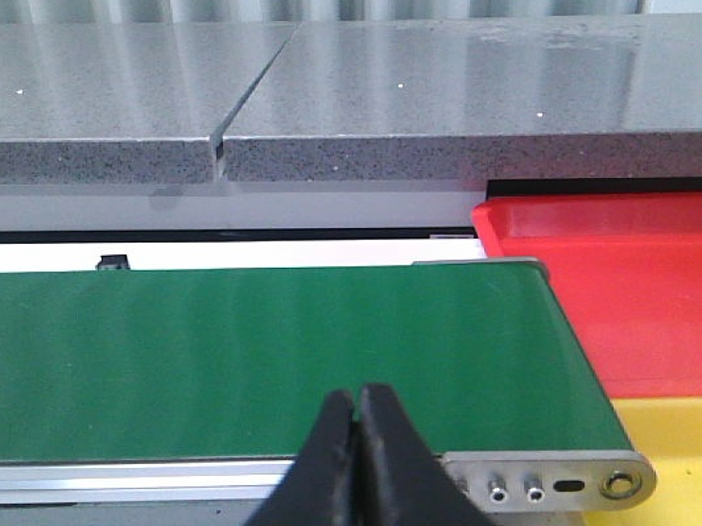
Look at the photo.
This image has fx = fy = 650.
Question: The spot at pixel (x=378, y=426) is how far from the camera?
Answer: 9.6 centimeters

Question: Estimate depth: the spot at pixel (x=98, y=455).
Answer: 25.6 centimeters

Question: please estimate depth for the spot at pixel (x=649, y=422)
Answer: 33.2 centimeters

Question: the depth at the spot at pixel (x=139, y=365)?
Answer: 30.5 centimeters

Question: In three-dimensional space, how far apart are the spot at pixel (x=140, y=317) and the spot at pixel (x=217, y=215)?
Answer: 23.8 centimeters

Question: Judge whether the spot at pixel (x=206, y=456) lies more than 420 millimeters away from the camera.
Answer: no

